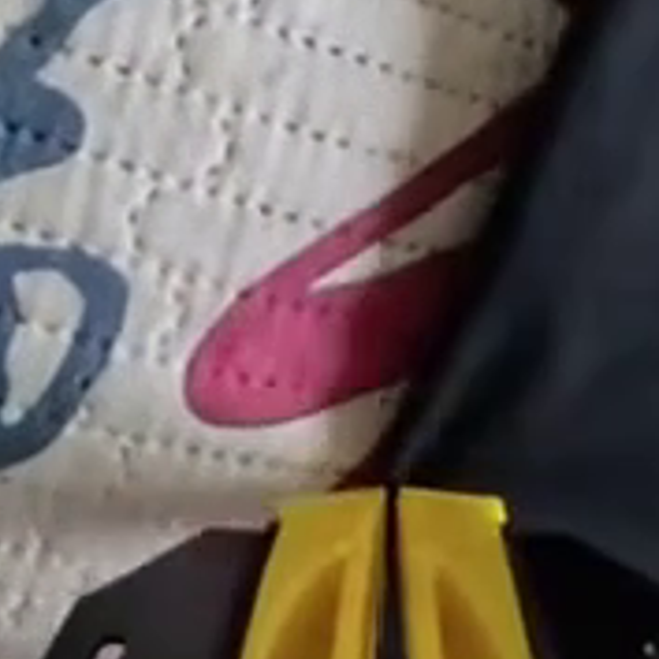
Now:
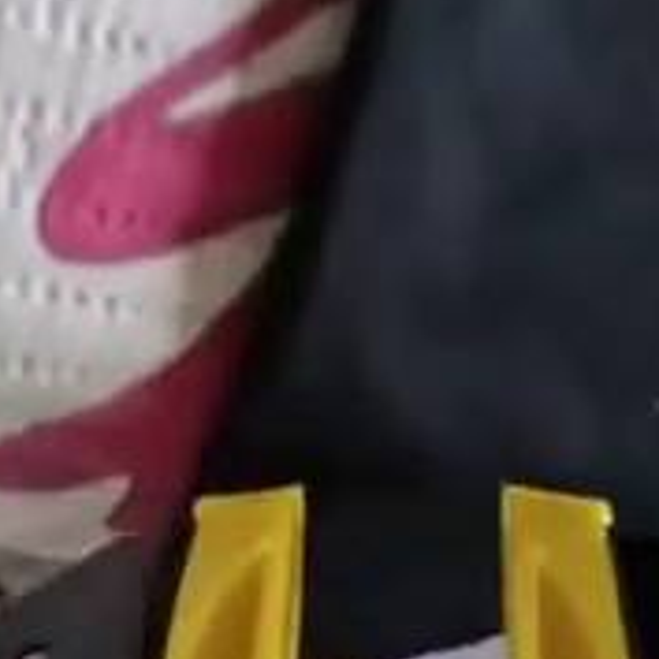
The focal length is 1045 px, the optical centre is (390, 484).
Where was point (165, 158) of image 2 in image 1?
[308, 327]
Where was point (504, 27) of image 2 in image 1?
[637, 216]
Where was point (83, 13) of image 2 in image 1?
[240, 182]
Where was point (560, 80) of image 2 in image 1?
out of view
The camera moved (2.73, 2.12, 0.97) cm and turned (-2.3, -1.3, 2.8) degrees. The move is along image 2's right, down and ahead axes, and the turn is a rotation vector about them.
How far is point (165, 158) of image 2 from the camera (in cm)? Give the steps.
Same point in image 1: (308, 327)
Lens distortion: too large to triangulate
Depth by eye: about 17.1 cm
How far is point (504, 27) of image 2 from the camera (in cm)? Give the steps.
Same point in image 1: (637, 216)
Lens distortion: too large to triangulate
Depth by eye: about 17.4 cm
